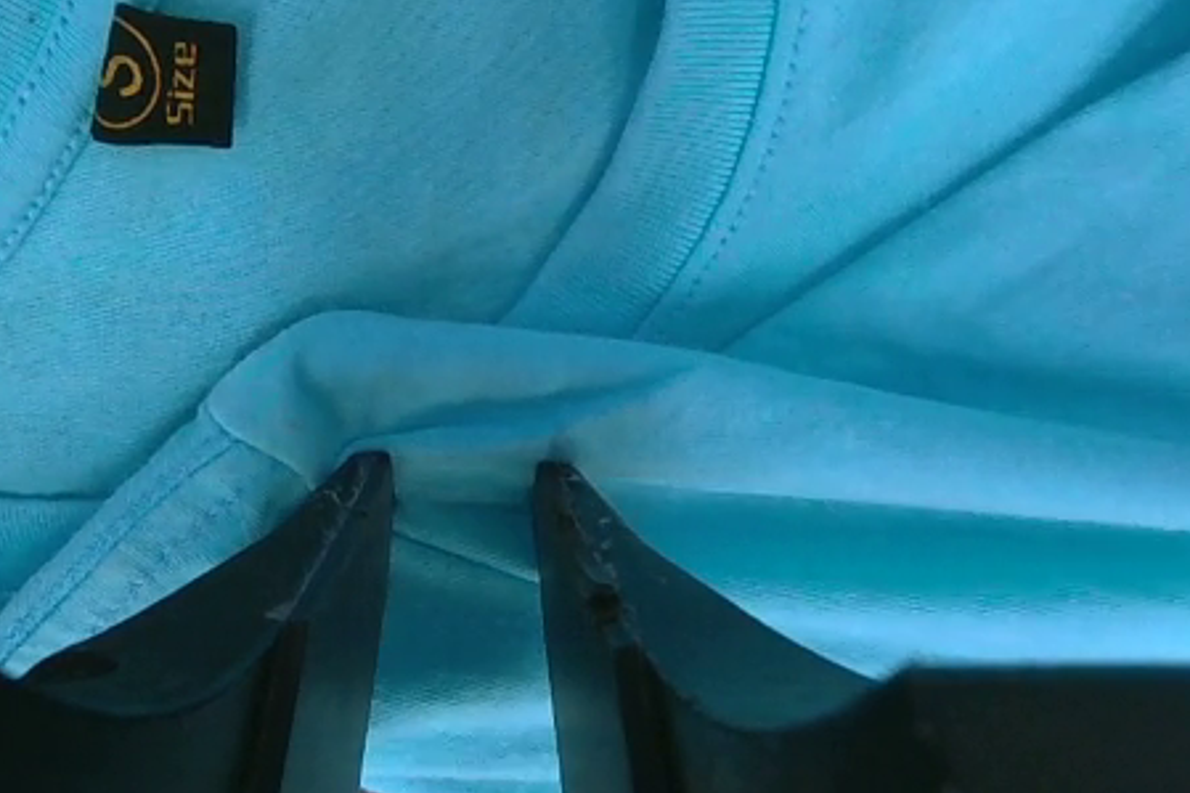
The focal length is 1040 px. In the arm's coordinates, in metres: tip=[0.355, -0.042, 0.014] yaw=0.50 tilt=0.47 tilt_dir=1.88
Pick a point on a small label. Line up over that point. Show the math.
Small label: pixel (165, 83)
Going straight down, the gripper lands at: (454, 493)
Gap right in the image: about -0.035 m
Gap up in the image: about 0.059 m
Image right, in the arm's axes = (cos(yaw), sin(yaw)) = (cos(0.50), sin(0.50)) = (0.878, 0.479)
Image up, in the arm's axes = (-sin(yaw), cos(yaw)) = (-0.479, 0.878)
Move = gap right * image right + gap up * image up = -0.035 * (0.878, 0.479) + 0.059 * (-0.479, 0.878) = (-0.059, 0.035) m
New position = tip + move = (0.355, -0.042) + (-0.059, 0.035) = (0.296, -0.007) m
Length of the move = sqrt((-0.059)^2 + 0.035^2) = 0.069 m
Already lined up (within 0.02 m)? 0.069 >= 0.02, so no
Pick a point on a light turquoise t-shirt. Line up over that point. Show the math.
Light turquoise t-shirt: pixel (772, 123)
Going straight down, the gripper lands at: (454, 493)
Gap right in the image: about 0.040 m
Gap up in the image: about 0.054 m
Image right, in the arm's axes = (cos(yaw), sin(yaw)) = (cos(0.50), sin(0.50)) = (0.878, 0.479)
Image up, in the arm's axes = (-sin(yaw), cos(yaw)) = (-0.479, 0.878)
Move = gap right * image right + gap up * image up = 0.040 * (0.878, 0.479) + 0.054 * (-0.479, 0.878) = (0.009, 0.067) m
New position = tip + move = (0.355, -0.042) + (0.009, 0.067) = (0.364, 0.025) m
Length of the move = sqrt(0.009^2 + 0.067^2) = 0.068 m
Already lined up (within 0.02 m)? 0.068 >= 0.02, so no
